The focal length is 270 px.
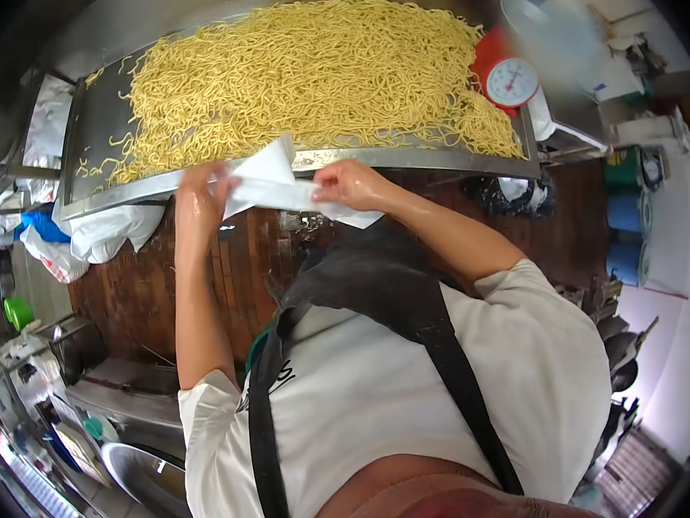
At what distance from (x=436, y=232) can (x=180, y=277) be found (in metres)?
0.369

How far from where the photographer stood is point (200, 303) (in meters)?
0.328

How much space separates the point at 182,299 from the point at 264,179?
0.213 meters

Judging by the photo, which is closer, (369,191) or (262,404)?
(262,404)

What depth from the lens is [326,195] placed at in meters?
0.406

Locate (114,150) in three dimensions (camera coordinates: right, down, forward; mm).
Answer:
(-760, -368, 576)

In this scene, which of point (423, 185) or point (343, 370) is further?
point (423, 185)

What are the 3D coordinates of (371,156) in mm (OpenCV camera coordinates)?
(70, -261, 642)

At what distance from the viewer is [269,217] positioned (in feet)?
4.925

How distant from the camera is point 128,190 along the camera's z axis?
1.934 ft

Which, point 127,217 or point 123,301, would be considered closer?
point 127,217

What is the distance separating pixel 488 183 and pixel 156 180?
147.6 centimetres

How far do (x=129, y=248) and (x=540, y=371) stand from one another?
202.7cm

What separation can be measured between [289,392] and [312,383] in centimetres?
2.5

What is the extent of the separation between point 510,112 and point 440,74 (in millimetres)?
296

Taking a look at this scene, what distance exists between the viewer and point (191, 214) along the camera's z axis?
312mm

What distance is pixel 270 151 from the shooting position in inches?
13.79

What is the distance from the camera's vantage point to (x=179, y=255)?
0.323m

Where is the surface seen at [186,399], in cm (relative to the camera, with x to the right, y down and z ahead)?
(-22.3, 19.9, 28.8)

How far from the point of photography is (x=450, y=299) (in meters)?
0.238

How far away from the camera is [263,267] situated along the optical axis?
1.460 meters

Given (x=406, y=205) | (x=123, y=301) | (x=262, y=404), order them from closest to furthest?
(x=262, y=404) < (x=406, y=205) < (x=123, y=301)

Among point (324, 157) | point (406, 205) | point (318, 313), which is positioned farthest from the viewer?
point (324, 157)
